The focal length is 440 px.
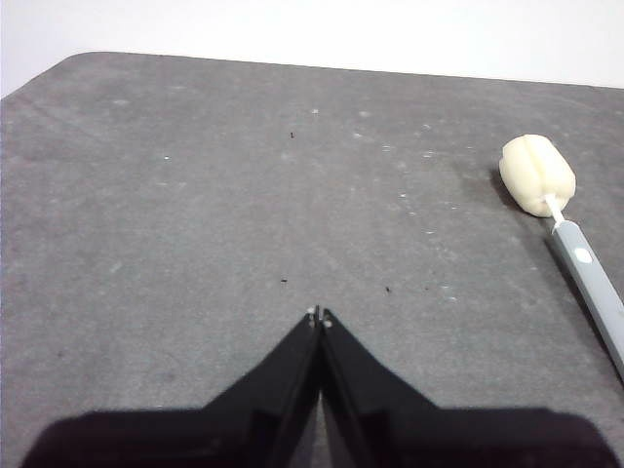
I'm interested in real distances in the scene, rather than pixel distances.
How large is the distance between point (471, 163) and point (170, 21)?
49.3cm

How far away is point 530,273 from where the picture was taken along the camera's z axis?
33.3 cm

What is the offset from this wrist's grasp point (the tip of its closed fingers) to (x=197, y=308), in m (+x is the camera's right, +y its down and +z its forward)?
(-0.076, 0.019, 0.144)

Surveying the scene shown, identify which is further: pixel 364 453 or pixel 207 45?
pixel 207 45

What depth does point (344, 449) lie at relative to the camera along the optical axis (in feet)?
0.292

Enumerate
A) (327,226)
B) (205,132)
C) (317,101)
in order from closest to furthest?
(327,226) → (205,132) → (317,101)

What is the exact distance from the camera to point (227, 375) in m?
0.239

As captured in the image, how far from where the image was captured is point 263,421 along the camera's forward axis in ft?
0.208

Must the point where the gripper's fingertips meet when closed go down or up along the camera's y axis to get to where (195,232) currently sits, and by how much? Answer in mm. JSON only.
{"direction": "up", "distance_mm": 29}

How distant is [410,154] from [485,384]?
289 millimetres

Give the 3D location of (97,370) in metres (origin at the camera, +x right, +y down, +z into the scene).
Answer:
(-0.118, 0.072, 0.236)

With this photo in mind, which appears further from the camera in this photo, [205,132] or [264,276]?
[205,132]

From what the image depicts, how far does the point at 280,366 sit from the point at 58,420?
0.176m

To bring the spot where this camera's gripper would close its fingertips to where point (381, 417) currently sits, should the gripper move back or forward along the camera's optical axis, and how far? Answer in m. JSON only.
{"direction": "back", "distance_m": 0.072}

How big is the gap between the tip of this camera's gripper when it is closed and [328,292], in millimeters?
165

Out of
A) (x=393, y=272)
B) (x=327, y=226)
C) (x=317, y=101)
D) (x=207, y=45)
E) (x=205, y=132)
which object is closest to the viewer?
(x=393, y=272)

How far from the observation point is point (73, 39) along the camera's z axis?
0.676 metres

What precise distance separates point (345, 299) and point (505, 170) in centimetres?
22.3

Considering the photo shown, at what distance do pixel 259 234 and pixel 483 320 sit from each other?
172 millimetres

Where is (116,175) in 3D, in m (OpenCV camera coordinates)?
(-0.180, -0.052, 0.396)

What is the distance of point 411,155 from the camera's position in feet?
1.574

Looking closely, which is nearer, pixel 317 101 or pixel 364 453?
pixel 364 453

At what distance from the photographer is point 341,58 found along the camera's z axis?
27.49 inches

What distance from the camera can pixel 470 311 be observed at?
0.968 ft

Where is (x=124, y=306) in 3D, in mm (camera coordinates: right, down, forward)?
(-120, 44, 273)

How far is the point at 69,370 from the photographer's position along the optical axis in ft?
0.770

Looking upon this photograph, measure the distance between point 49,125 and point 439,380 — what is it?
45.7 cm
